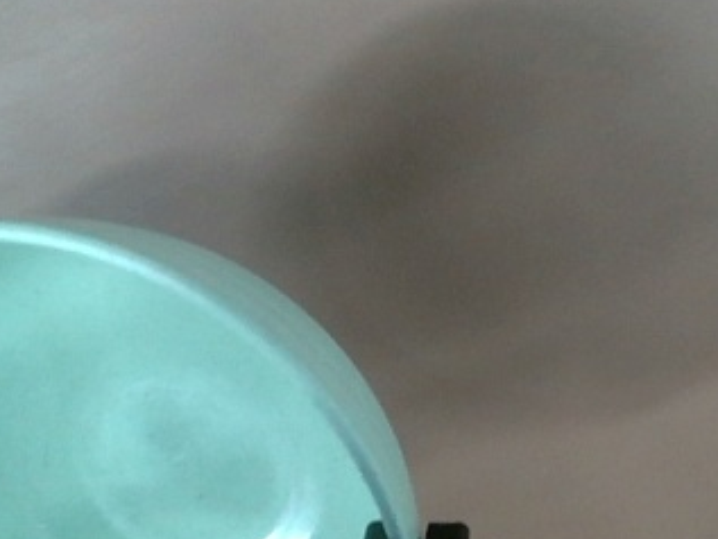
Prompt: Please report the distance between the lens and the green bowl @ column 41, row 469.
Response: The camera is separated from the green bowl @ column 41, row 469 by 8.1 inches.

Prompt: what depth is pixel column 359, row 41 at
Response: The estimated depth of pixel column 359, row 41 from the camera is 9.6 inches.

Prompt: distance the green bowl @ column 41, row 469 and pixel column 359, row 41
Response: Straight-line distance, the green bowl @ column 41, row 469 to pixel column 359, row 41: 5.2 inches.

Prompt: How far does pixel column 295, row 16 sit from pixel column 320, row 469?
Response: distance from pixel column 320, row 469 to pixel column 295, row 16 is roughly 4.8 inches

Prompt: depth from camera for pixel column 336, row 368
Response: From the viewpoint of this photo, pixel column 336, row 368 is 6.1 inches away.

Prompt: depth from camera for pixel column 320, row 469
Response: Along the camera's viewing axis, pixel column 320, row 469 is 7.7 inches out.

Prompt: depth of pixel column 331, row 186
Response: From where the picture was taken, pixel column 331, row 186 is about 10.3 inches away.

